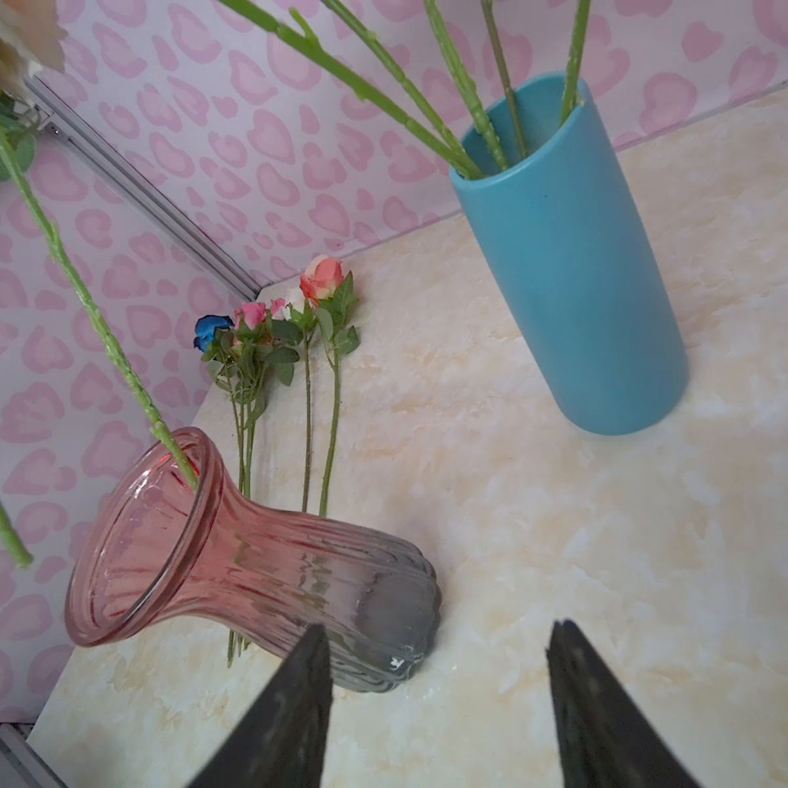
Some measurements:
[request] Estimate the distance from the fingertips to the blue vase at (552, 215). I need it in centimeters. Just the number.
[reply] 17.6
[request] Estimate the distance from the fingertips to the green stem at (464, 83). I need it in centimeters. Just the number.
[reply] 23.3
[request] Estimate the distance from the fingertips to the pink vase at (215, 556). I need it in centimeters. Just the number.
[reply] 15.0
